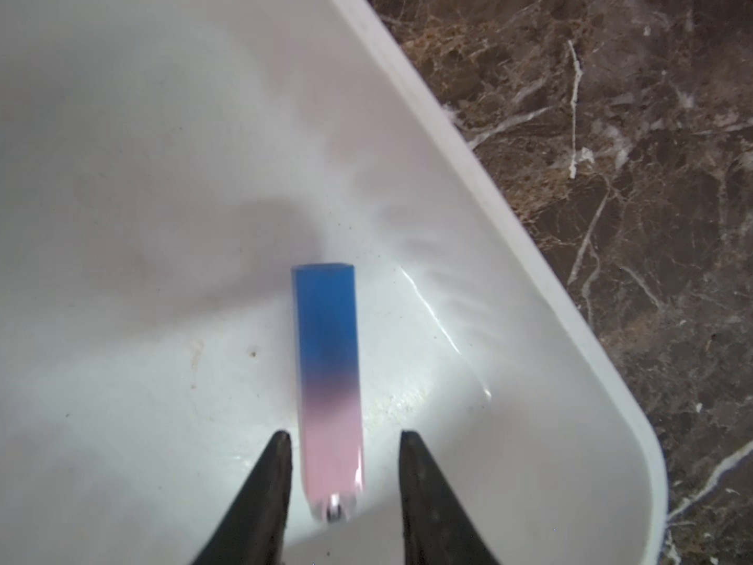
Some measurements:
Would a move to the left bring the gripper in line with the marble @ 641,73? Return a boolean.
false
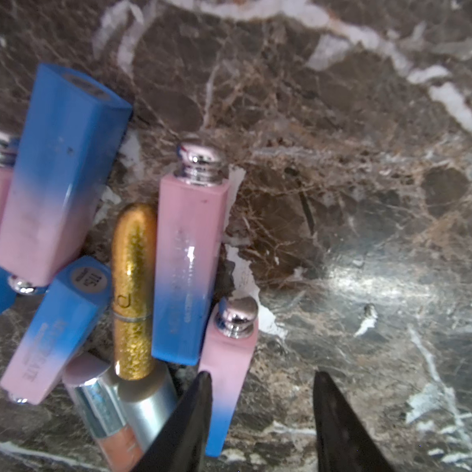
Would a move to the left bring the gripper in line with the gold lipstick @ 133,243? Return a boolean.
true
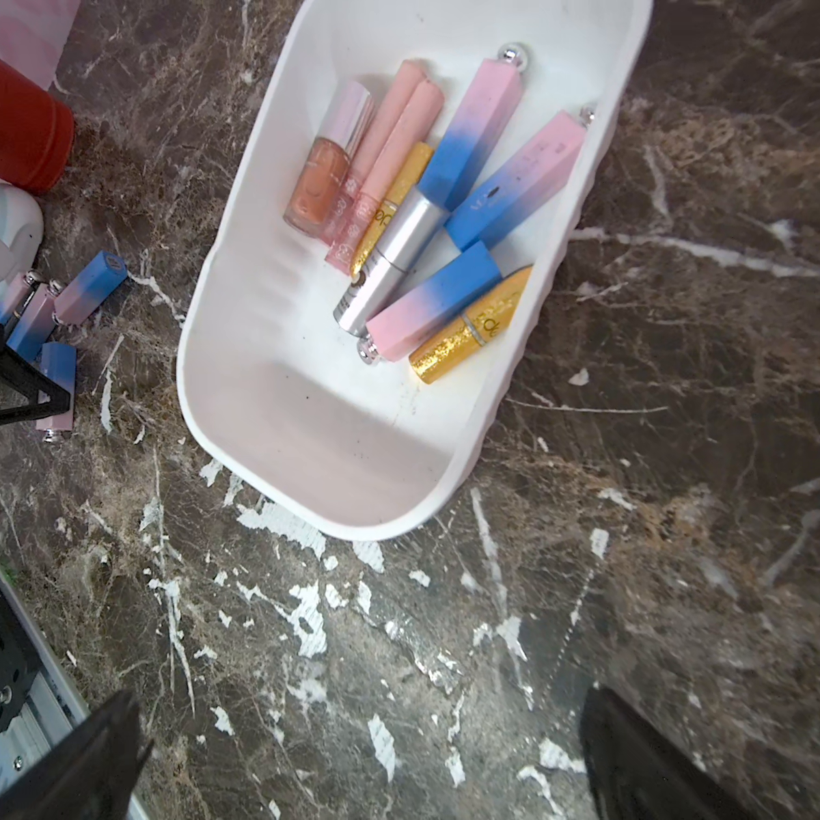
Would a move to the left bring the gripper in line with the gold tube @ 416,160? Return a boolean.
false
